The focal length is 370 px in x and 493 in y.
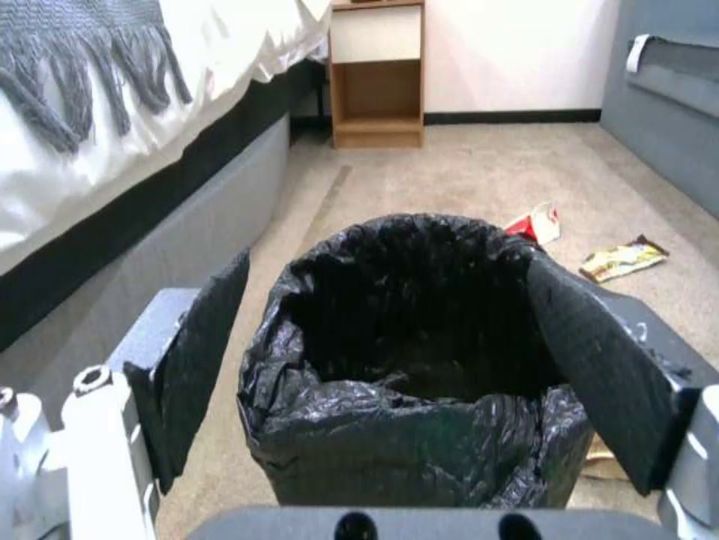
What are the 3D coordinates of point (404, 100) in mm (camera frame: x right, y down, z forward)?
(231, -625, 1819)

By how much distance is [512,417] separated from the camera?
0.200 metres

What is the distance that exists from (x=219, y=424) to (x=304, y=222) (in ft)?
1.986

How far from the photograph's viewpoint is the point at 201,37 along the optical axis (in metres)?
0.666

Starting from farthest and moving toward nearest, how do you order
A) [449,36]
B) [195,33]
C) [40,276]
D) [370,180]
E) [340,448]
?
1. [449,36]
2. [370,180]
3. [195,33]
4. [40,276]
5. [340,448]

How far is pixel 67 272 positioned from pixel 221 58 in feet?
1.413

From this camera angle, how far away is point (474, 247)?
39.7cm

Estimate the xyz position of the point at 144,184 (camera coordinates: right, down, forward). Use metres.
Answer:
(-0.358, -0.105, 0.610)

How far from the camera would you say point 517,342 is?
37.9 centimetres

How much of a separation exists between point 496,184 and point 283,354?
45.73 inches

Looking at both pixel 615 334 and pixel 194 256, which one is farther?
pixel 194 256

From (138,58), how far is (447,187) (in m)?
0.976

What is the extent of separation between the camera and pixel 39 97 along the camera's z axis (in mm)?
378

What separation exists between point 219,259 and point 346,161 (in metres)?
0.784

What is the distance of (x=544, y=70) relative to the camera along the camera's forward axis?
5.561 feet

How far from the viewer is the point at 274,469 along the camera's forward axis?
19.9cm

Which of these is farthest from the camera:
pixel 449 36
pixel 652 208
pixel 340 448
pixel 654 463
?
pixel 449 36

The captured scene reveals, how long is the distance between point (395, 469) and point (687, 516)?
0.400 feet

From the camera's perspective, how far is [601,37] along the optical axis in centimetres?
160.4

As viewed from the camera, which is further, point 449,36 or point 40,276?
point 449,36

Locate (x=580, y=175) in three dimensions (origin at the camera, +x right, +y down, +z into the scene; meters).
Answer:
(0.773, -0.241, 1.260)

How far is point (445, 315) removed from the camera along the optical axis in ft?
1.435

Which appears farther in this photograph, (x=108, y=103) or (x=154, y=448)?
(x=108, y=103)
